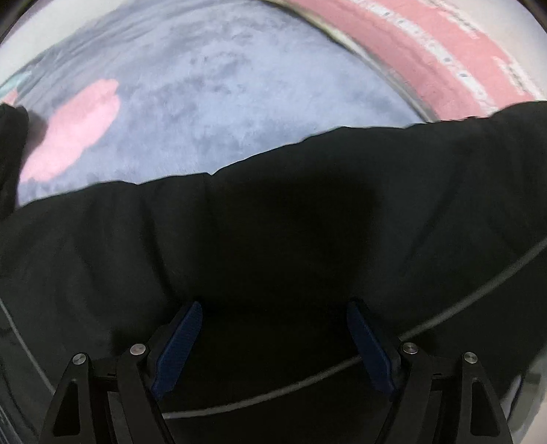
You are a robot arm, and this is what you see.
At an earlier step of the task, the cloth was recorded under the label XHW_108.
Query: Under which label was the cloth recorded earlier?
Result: The cloth was recorded under the label XHW_108.
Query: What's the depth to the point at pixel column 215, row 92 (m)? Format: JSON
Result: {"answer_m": 0.184}
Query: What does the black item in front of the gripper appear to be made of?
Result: It appears to be made of soft fabric.
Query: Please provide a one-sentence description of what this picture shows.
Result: A black piece of fabric with a thin pale line along it lies over a greyish-blue patterned cloth with pink areas, while two dark gripper fingers reach in from the bottom of the view.
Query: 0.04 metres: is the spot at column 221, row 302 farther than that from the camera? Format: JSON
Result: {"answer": true}
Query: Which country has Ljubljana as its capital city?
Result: Ljubljana is the capital city of Slovenia.
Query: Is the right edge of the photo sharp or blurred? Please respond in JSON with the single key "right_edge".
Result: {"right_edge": "blurred"}
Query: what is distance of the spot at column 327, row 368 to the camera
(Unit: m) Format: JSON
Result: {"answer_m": 0.098}
